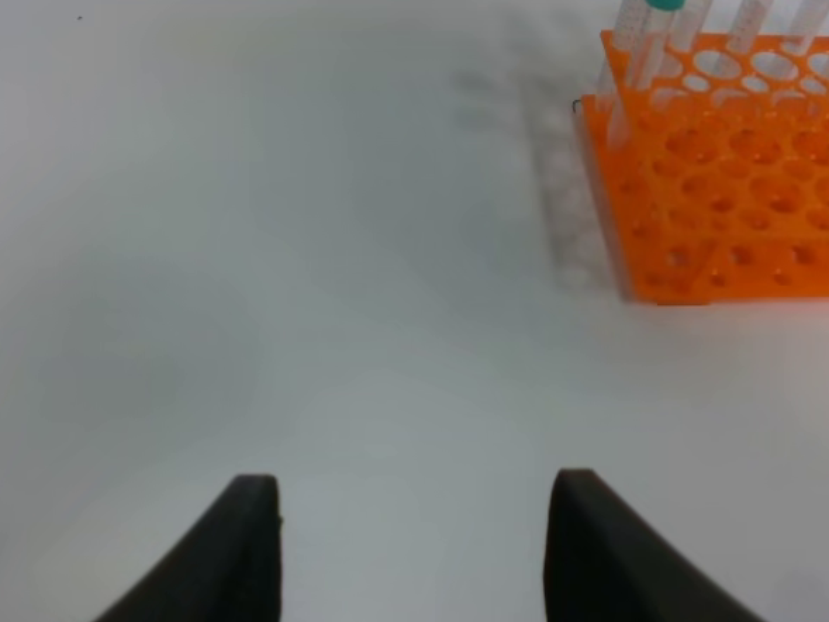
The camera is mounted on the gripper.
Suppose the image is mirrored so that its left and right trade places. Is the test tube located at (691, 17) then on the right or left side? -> left
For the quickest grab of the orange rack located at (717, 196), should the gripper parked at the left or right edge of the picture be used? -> right
